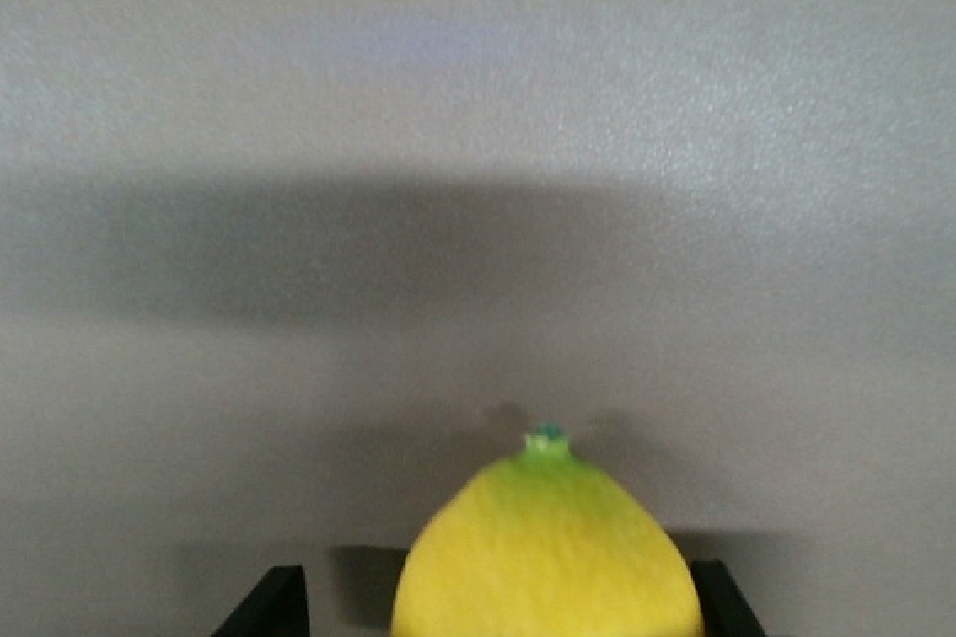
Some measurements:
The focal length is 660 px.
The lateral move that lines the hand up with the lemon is 11 millimeters right.
